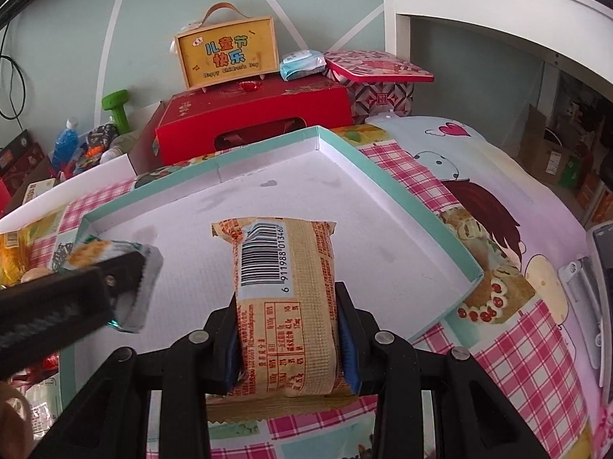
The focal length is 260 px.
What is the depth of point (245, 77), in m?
0.51
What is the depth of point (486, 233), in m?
0.18
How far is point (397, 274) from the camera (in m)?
0.17
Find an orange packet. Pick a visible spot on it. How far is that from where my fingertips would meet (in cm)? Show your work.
Where the fingertips would meet: at (290, 291), depth ≈ 12.9 cm
Orange packet: at (288, 303), depth ≈ 9.0 cm
Forward = object depth − fingertip depth = 9.0 − 12.9 = -3.9 cm
Right of the fingertips ≈ -0.1 cm
Down from the fingertips ≈ -0.7 cm
Distance = √(forward² + right² + down²) = √((-3.9)² + (-0.1)² + (-0.7)²) = 4.0 cm
